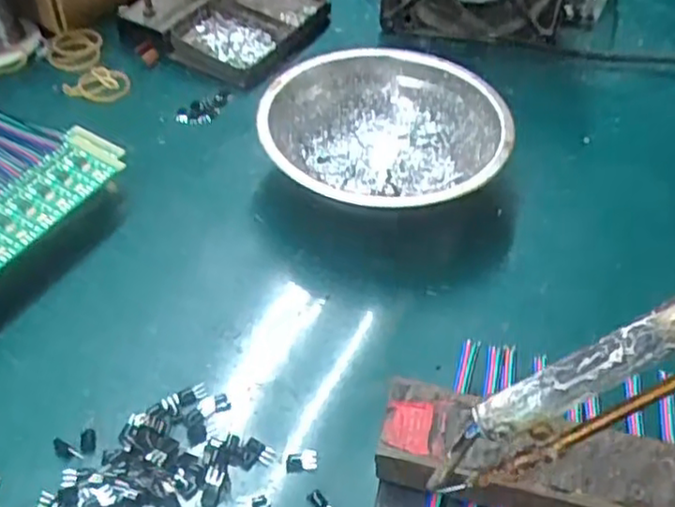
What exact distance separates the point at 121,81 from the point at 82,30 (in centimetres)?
6.0

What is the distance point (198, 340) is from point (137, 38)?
0.783 feet

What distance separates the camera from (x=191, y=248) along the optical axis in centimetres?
33.7

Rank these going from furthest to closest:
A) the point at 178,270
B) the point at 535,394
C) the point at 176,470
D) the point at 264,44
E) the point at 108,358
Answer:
1. the point at 264,44
2. the point at 178,270
3. the point at 108,358
4. the point at 176,470
5. the point at 535,394

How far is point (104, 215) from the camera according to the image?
0.348 meters

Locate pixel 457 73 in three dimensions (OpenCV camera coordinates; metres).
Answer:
(0.066, -0.099, 0.381)

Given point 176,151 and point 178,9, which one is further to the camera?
point 178,9

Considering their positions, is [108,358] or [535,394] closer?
[535,394]

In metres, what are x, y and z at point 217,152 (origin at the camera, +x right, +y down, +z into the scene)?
(-0.066, -0.056, 0.380)

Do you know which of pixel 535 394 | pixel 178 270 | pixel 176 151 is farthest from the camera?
pixel 176 151

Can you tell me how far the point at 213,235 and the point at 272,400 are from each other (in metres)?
0.100

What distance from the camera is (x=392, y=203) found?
30.7 cm

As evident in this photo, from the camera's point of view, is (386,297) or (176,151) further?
(176,151)

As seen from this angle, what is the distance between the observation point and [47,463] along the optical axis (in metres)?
0.258

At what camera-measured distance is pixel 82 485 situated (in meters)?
0.251

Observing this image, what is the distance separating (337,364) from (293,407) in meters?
0.027

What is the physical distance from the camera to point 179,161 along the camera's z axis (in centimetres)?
37.7

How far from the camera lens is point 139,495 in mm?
248

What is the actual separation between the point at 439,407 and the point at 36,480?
150 mm

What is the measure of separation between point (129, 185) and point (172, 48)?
4.67 inches

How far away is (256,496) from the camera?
25.3cm

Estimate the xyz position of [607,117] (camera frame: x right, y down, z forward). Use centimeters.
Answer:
(16.8, -8.4, 42.9)

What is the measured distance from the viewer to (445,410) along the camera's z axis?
24.1 cm
